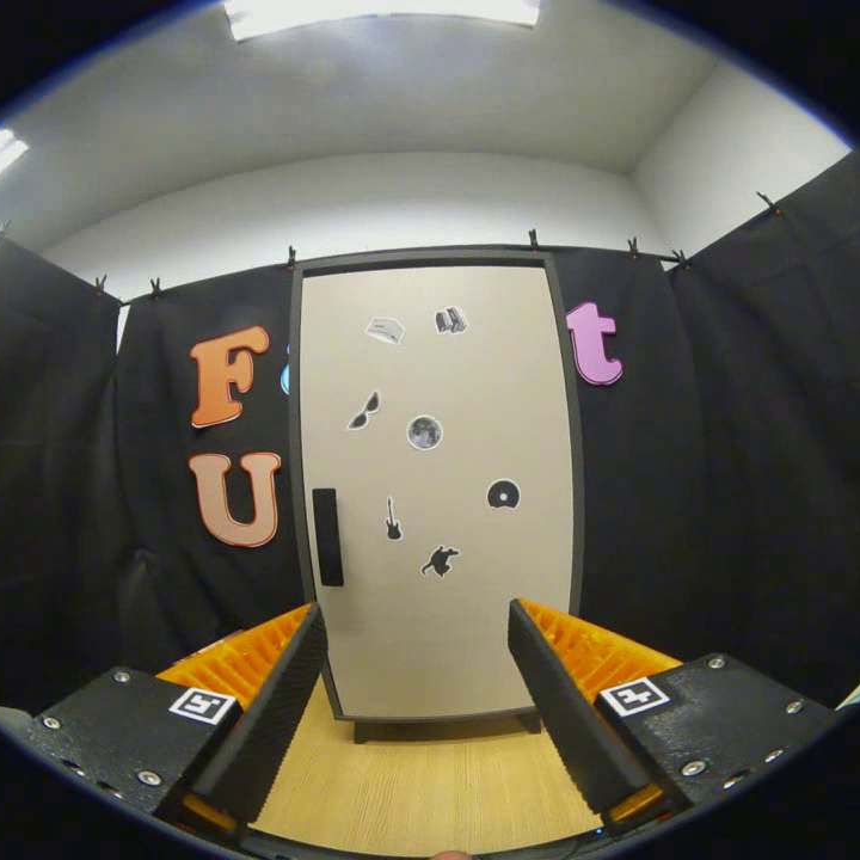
the tall shoe cabinet measured width (meters): 0.37
the black vertical handle depth value (meters): 0.48
the tall shoe cabinet observed depth (meters): 0.49
